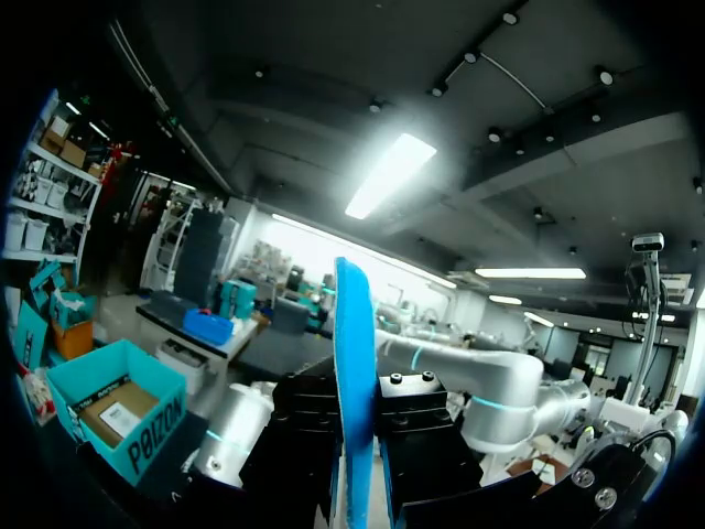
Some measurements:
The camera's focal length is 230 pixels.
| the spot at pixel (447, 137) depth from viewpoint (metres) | 2.06 |
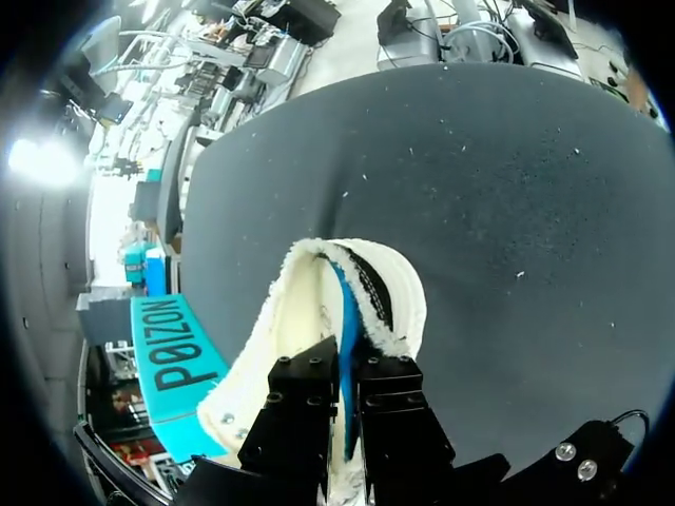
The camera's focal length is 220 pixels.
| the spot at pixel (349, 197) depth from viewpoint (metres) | 0.15 |
